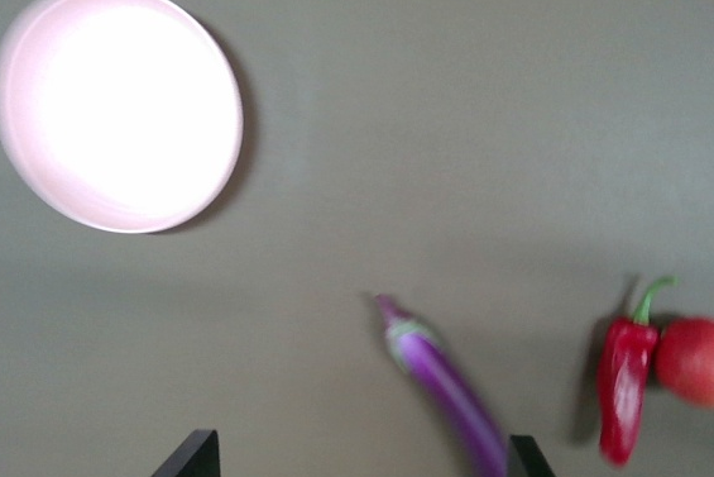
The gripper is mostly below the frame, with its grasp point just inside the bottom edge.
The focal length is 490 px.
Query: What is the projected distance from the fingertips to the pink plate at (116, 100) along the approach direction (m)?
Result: 0.268
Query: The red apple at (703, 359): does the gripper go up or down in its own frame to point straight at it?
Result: down
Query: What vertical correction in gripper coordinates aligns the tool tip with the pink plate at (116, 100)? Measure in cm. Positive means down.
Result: -19.0
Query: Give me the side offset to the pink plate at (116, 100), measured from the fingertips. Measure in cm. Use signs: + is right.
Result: -22.7
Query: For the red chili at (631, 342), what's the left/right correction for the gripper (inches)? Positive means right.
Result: 8.7
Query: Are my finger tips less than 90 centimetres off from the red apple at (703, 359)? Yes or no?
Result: yes
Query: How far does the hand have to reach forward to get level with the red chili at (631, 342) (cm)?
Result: 27.3
